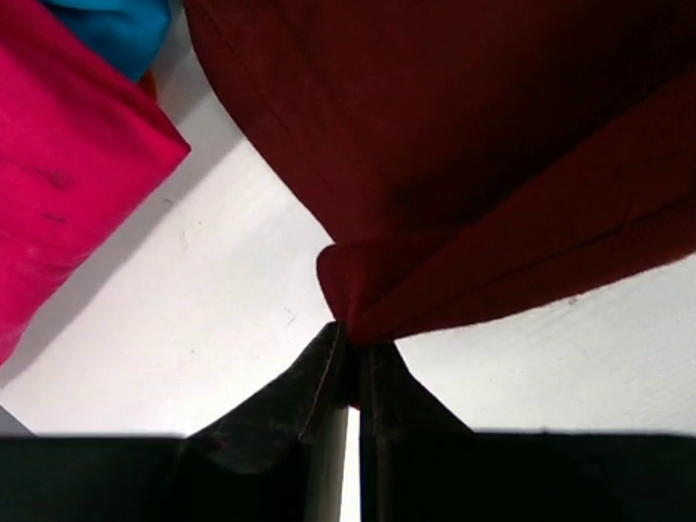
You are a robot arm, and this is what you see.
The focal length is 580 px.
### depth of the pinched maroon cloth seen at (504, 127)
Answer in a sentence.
Seen from the camera, the pinched maroon cloth seen at (504, 127) lies at a depth of 18.0 centimetres.

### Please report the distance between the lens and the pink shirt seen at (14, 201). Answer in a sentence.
The pink shirt seen at (14, 201) has a depth from the camera of 17.2 centimetres.

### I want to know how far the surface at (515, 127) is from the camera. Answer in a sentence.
The range from the camera to the surface at (515, 127) is 18.0 centimetres.

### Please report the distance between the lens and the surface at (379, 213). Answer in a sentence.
The z-distance from the camera to the surface at (379, 213) is 20.2 centimetres.

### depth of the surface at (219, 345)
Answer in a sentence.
The surface at (219, 345) has a depth from the camera of 26.3 centimetres.

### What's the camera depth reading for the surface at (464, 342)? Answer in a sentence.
The surface at (464, 342) has a depth from the camera of 22.1 centimetres.

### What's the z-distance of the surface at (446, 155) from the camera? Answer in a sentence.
Seen from the camera, the surface at (446, 155) lies at a depth of 18.9 centimetres.

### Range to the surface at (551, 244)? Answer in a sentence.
The camera is separated from the surface at (551, 244) by 16.3 centimetres.

